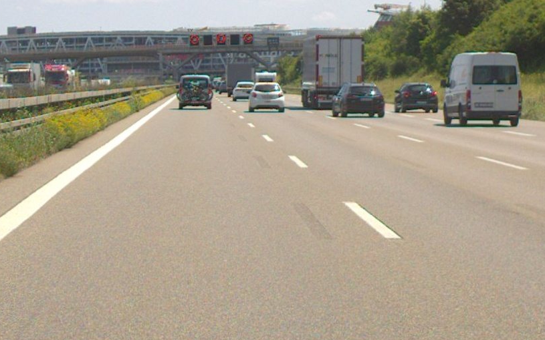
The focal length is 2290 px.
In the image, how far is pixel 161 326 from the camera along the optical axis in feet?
46.4

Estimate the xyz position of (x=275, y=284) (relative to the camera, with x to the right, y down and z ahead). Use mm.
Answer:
(17, 844, 16949)

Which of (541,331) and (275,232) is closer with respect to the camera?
(541,331)

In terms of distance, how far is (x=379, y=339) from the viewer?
13444 mm

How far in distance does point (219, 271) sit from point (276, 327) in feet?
12.6

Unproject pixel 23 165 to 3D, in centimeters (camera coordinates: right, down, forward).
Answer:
(-379, -6, 3488)

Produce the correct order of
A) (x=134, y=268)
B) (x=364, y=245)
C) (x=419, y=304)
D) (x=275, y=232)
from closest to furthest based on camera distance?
(x=419, y=304) < (x=134, y=268) < (x=364, y=245) < (x=275, y=232)

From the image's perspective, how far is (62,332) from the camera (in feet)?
45.0

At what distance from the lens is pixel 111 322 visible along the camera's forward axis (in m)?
14.2

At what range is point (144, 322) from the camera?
14.3m

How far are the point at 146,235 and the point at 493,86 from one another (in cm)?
5634

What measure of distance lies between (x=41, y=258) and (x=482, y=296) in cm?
471

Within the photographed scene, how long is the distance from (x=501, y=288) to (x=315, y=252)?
11.2ft

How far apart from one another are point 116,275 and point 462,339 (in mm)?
4790

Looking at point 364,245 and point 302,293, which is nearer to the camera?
point 302,293

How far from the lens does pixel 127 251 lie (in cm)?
2018

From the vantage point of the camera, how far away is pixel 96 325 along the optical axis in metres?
14.3

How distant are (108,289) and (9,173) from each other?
16454 mm

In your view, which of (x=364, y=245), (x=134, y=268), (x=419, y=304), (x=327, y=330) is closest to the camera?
(x=327, y=330)

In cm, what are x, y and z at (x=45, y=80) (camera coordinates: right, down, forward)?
(-500, -196, 5034)

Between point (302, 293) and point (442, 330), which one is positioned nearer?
point (442, 330)

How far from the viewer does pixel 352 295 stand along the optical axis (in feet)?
52.8

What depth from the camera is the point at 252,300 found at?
15.8 m
